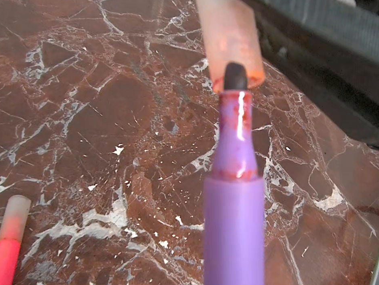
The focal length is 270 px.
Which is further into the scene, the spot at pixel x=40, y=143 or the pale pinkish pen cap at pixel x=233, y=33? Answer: The more distant is the spot at pixel x=40, y=143.
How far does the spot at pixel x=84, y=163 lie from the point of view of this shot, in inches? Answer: About 11.7 inches.
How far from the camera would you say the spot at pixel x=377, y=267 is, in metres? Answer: About 0.310 metres from the camera.
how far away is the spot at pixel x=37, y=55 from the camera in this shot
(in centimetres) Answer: Roughly 37.2 centimetres.
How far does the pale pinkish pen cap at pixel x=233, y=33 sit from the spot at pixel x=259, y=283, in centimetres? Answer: Approximately 5.8 centimetres.
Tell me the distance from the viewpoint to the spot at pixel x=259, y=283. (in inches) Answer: About 2.3 inches.
